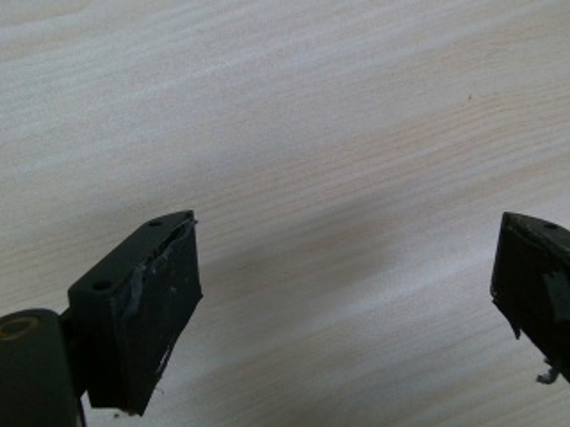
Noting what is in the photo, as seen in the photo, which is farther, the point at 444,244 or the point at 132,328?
the point at 444,244

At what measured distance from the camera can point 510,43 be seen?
0.467ft

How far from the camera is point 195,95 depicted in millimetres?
131

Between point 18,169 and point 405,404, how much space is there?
14.8 cm

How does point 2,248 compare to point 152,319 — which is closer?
point 152,319

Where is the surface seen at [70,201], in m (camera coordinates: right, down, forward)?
(-0.067, -0.004, 0.126)

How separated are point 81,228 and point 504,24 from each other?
6.65 inches

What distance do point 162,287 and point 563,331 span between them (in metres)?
0.078

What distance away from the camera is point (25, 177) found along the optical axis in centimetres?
12.5

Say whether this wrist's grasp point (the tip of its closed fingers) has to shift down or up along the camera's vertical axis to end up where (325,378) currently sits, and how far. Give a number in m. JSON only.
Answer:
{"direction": "down", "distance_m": 0.048}

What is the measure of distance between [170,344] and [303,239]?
6.0 centimetres

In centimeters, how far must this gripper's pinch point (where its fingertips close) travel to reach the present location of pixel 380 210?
2.8

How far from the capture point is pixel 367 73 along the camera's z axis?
0.137m

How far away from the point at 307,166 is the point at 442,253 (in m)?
0.058

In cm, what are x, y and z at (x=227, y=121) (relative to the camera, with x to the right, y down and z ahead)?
(-1.9, -3.1, 13.2)

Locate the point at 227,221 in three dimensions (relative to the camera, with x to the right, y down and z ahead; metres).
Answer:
(-0.019, 0.003, 0.130)

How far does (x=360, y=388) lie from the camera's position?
130 millimetres

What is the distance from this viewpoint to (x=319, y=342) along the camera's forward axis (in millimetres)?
130

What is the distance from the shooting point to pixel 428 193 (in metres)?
0.136

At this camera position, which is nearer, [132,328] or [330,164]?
[132,328]

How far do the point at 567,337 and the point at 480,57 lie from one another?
0.367ft

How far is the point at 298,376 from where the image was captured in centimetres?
12.9

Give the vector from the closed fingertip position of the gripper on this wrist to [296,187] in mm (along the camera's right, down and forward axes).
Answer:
(-14, -16, 20)

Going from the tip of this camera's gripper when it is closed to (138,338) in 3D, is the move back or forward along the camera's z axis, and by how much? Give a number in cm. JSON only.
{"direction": "back", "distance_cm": 4.3}

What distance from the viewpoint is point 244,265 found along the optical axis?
0.425 ft
